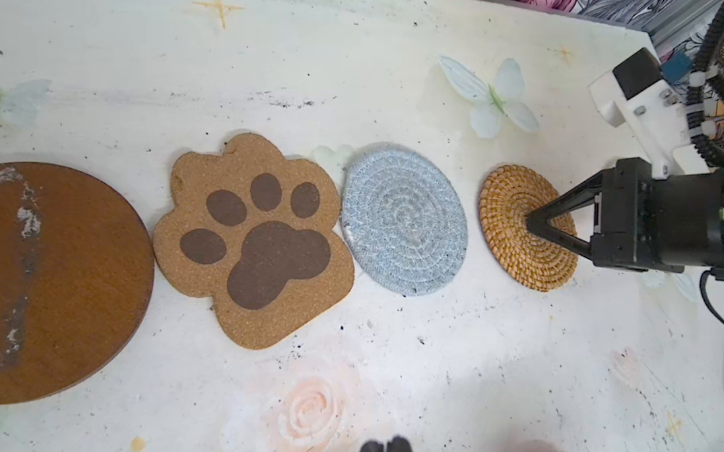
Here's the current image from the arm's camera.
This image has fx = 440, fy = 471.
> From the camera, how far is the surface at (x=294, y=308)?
roughly 27.3 centimeters
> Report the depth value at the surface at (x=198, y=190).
roughly 27.3 centimeters
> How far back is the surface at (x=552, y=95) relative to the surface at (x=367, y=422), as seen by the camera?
roughly 18.3 centimeters
